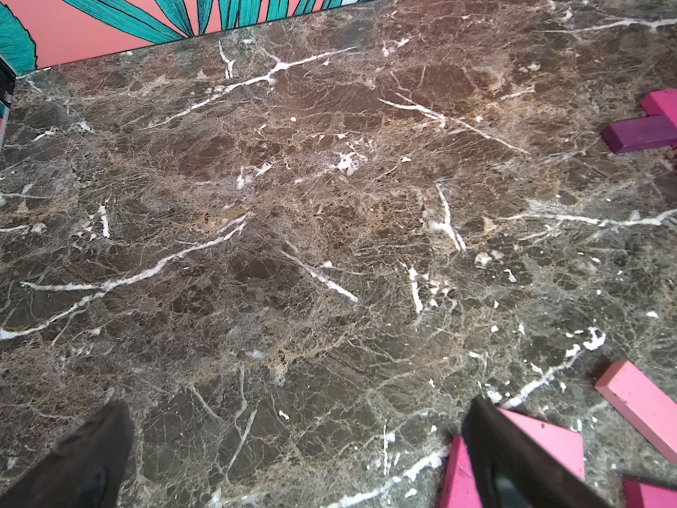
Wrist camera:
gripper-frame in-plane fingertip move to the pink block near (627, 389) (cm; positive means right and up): (+24.8, -13.3)
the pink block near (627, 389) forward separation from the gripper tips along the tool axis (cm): 11.5
